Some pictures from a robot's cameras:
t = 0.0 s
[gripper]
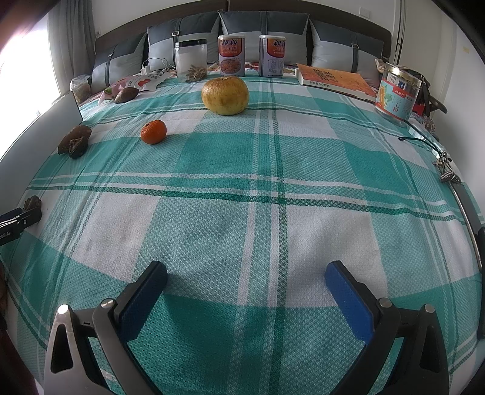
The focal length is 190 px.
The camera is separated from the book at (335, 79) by 344 mm.
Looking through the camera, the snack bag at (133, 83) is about 345 mm away.
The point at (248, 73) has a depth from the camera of 409 mm.
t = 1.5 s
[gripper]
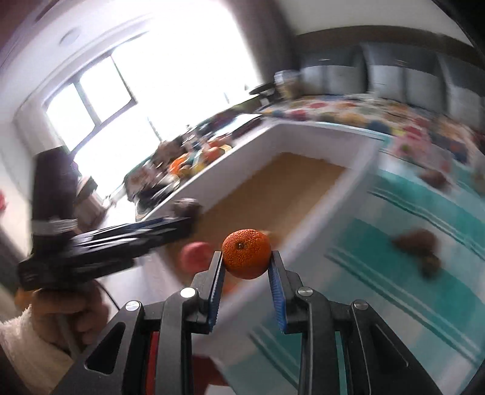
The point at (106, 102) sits 1642 mm from the camera.
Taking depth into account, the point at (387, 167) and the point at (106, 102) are 2840 mm apart.
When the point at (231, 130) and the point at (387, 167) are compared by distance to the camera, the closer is the point at (387, 167).
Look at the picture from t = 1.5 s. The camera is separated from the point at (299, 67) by 1215 mm.
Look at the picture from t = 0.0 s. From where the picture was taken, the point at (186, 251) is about 116 mm away.
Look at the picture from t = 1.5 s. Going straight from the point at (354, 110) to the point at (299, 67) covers 800 mm.
